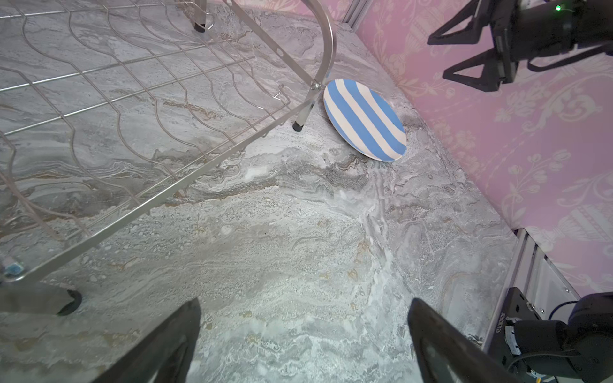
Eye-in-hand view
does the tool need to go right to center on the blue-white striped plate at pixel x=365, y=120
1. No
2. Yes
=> 2.
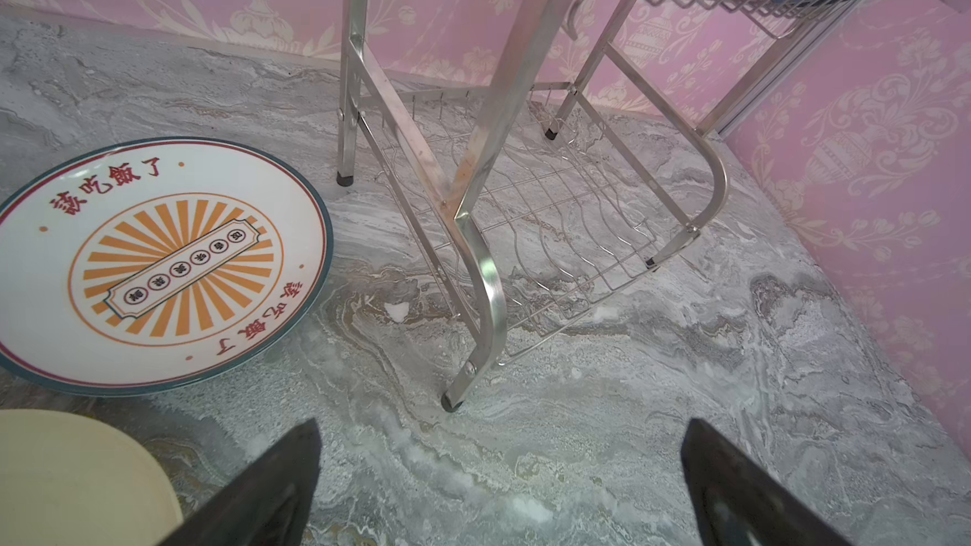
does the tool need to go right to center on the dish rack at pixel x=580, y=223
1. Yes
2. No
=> 1.
